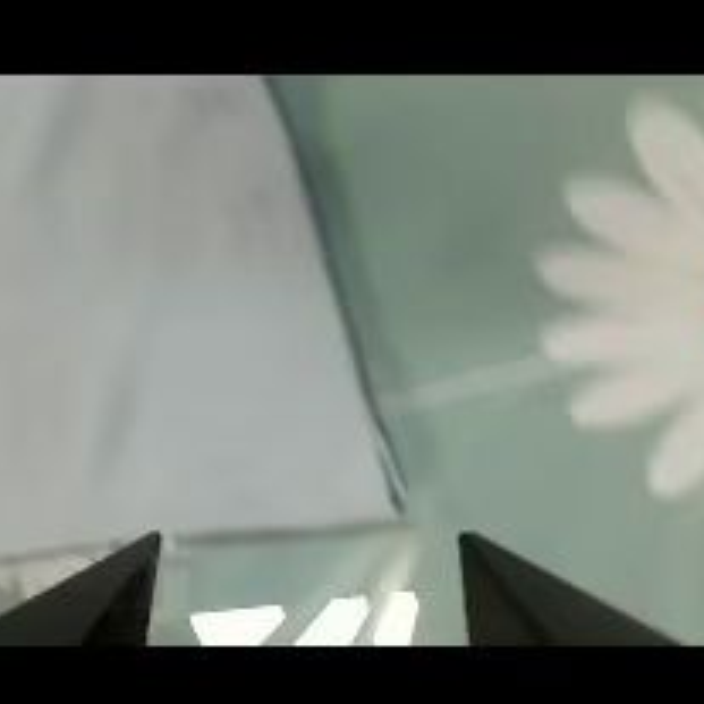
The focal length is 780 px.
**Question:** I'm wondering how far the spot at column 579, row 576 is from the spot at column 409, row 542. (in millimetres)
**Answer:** 56 millimetres

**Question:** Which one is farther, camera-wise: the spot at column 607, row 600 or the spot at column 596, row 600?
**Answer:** the spot at column 607, row 600

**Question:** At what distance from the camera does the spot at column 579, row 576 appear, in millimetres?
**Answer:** 242 millimetres

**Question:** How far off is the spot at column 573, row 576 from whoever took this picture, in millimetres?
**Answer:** 243 millimetres

